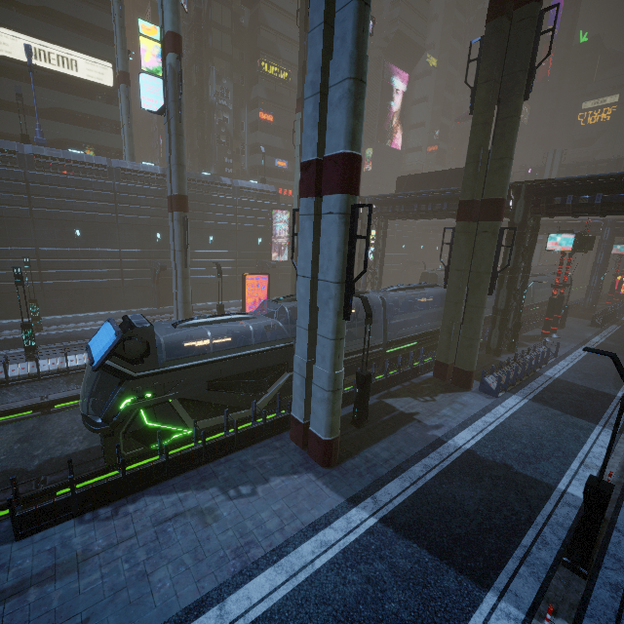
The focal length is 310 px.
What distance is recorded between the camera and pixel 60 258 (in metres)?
27.3

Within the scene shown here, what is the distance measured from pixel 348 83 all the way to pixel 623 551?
48.0 ft

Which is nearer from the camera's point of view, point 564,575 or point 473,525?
point 564,575

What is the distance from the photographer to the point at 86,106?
3475cm

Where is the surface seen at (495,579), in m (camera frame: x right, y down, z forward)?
(4.48, 6.53, 7.61)

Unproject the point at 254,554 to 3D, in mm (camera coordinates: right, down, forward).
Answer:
(-1448, 6149, 7918)

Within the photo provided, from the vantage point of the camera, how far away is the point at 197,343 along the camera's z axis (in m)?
11.5

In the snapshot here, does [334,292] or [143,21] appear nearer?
[334,292]

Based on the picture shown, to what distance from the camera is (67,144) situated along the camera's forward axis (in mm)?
35469

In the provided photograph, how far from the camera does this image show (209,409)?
40.6 ft

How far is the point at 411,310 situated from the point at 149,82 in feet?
70.2

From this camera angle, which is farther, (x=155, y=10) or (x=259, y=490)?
(x=155, y=10)

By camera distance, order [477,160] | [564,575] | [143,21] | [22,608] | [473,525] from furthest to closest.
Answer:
[143,21] → [477,160] → [473,525] → [564,575] → [22,608]

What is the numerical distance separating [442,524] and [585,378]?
1768 centimetres

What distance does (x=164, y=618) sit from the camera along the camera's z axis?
6508 mm

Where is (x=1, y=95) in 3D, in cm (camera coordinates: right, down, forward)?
(-3056, -2135, 3070)

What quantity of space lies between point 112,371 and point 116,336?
1102mm

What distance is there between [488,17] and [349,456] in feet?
67.7

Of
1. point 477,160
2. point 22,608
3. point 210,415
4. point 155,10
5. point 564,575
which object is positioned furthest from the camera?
point 155,10

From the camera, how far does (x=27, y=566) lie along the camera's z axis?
289 inches

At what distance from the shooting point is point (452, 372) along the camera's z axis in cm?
1783

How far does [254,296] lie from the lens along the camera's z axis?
40.2 meters

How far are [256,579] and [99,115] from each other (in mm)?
46417
